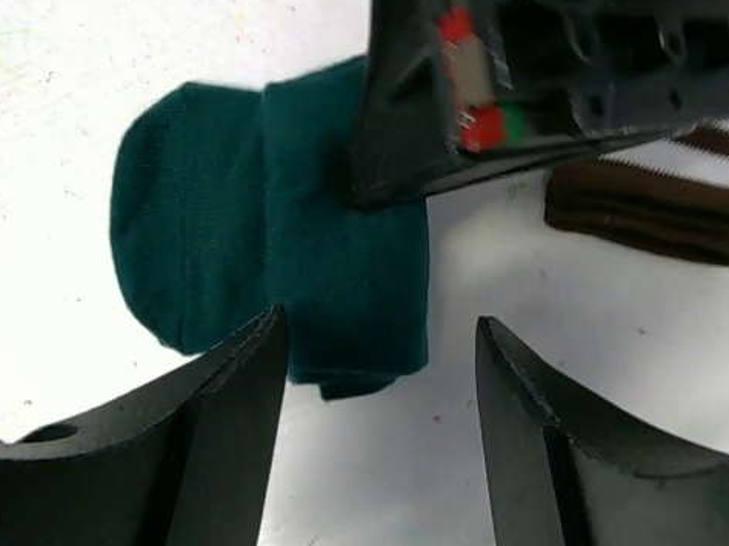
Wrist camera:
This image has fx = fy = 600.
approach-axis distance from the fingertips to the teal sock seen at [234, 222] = 4.2 cm
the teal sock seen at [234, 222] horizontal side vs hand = left
